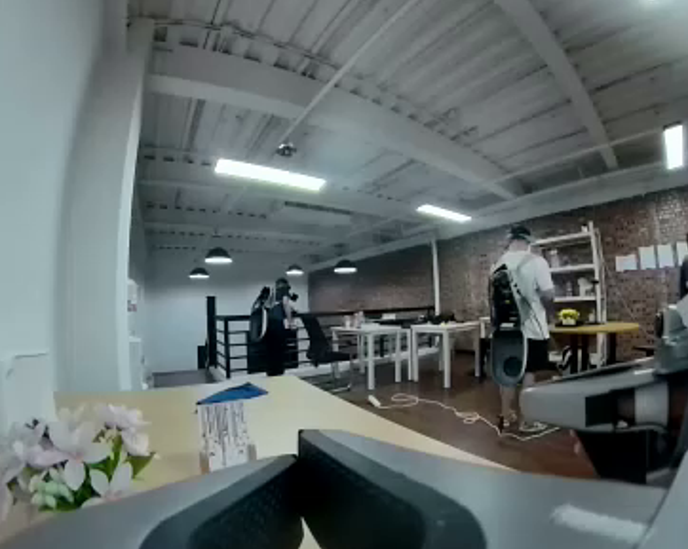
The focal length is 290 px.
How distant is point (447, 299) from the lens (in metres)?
5.584

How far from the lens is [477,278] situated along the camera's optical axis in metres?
5.182

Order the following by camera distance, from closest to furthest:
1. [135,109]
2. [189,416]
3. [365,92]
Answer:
[189,416] → [135,109] → [365,92]

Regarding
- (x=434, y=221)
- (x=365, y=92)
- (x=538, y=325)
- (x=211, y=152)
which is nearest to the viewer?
(x=538, y=325)

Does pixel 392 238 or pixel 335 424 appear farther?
pixel 392 238

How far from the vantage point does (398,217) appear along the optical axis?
5222 millimetres

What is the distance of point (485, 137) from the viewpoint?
3250mm

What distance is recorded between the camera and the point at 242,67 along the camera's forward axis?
179.4 cm

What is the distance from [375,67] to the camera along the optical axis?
83.27 inches

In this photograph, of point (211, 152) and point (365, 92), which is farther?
point (211, 152)

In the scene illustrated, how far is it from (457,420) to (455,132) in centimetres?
301.3

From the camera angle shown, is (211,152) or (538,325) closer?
(538,325)

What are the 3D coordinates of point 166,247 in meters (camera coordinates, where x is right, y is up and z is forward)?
(-3.194, 0.521, 4.572)

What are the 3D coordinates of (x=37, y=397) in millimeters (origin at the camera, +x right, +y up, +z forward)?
(-601, -247, 345)

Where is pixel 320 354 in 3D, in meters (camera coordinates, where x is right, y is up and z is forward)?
(-0.275, -0.977, 3.421)

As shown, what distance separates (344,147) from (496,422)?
10.767ft

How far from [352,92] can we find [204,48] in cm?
131.1

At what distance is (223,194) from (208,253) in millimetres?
1067

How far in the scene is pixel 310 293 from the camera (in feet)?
20.347

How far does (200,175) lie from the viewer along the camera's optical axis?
11.305 ft

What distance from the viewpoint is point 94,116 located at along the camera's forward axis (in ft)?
3.431

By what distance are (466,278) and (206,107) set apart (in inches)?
195.40

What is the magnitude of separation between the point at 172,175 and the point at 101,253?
2784 millimetres
